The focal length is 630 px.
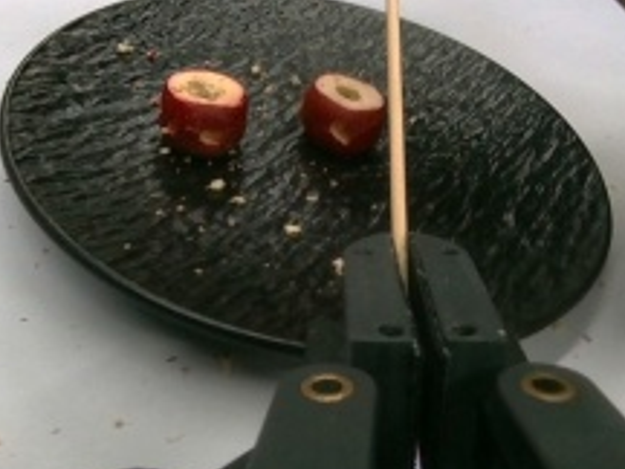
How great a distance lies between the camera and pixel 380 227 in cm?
20.6

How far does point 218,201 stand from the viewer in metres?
0.200

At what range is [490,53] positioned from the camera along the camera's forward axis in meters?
0.348

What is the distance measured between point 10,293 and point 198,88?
89 millimetres

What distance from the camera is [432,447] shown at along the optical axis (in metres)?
0.079

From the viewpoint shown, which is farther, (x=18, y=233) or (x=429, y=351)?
(x=18, y=233)

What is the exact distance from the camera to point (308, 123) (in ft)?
0.746

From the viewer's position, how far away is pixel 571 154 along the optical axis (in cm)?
24.0

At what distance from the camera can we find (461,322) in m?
0.078

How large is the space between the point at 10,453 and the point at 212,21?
194 millimetres

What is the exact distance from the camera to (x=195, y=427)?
152 millimetres

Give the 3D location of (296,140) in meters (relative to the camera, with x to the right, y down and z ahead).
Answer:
(-0.006, -0.035, 0.234)

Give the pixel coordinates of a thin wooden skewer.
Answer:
(392,79)

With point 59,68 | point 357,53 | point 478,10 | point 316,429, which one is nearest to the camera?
point 316,429

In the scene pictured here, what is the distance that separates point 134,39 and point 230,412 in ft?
0.522

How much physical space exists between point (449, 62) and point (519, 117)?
0.045m

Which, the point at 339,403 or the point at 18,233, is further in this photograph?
the point at 18,233

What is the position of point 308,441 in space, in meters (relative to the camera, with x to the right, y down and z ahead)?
(0.000, 0.020, 0.062)
